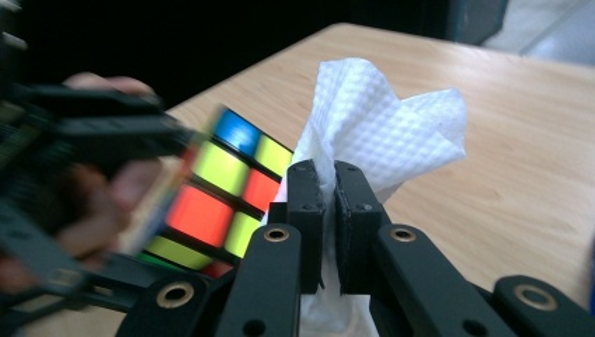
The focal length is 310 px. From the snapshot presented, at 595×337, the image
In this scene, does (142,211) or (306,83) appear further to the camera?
(306,83)

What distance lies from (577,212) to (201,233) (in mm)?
272

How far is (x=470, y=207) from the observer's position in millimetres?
248

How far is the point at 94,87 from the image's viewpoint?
0.488 feet

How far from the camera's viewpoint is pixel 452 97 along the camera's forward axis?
0.472 ft

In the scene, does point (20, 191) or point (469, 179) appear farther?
point (469, 179)

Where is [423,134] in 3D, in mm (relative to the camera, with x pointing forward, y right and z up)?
(116, 48, 13)

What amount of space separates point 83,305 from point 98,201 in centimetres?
8.0

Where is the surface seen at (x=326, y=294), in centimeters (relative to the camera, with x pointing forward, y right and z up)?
(9.0, 0.9, -3.7)

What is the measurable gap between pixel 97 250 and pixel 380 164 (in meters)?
0.167

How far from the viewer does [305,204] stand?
0.249ft

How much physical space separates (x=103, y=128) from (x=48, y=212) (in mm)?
47

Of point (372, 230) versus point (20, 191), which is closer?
point (372, 230)

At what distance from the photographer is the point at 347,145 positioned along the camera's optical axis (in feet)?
0.373

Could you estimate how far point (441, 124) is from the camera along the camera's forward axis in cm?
12.8

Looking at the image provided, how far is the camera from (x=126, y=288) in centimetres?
9.8

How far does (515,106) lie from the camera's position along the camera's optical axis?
0.328 m
